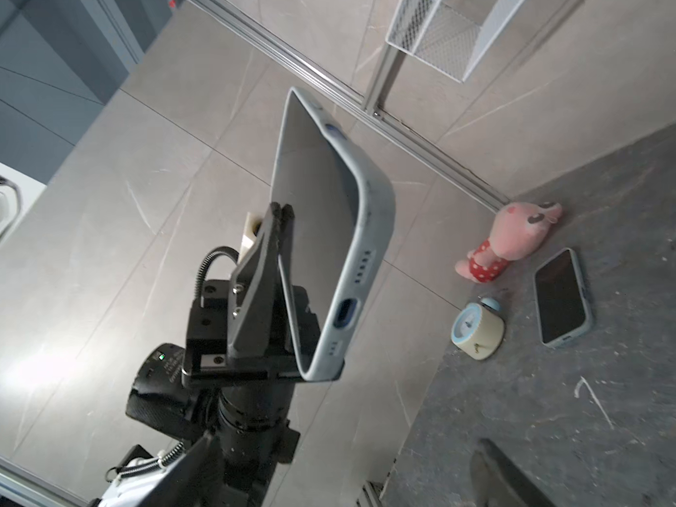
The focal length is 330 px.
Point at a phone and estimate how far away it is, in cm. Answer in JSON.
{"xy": [564, 314], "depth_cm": 46.2}
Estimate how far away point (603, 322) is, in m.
0.410
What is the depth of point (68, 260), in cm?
70.1
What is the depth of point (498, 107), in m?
0.642
